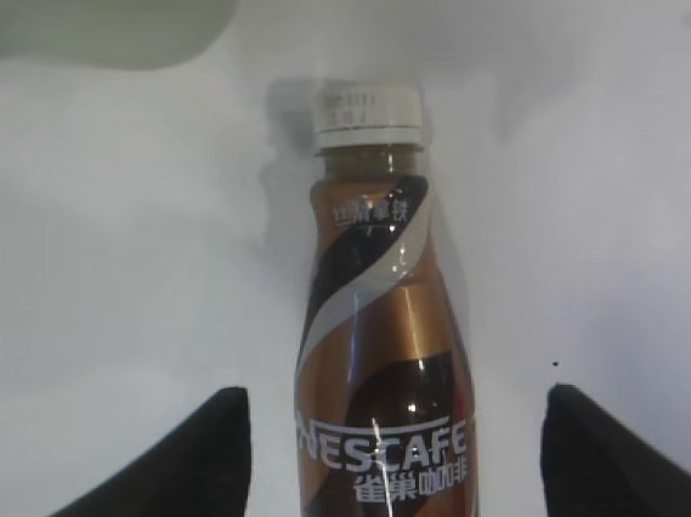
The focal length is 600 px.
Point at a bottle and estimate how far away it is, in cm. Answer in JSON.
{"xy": [384, 403], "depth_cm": 16.7}
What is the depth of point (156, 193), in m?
0.207
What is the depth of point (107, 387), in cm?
21.9
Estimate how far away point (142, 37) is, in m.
0.197
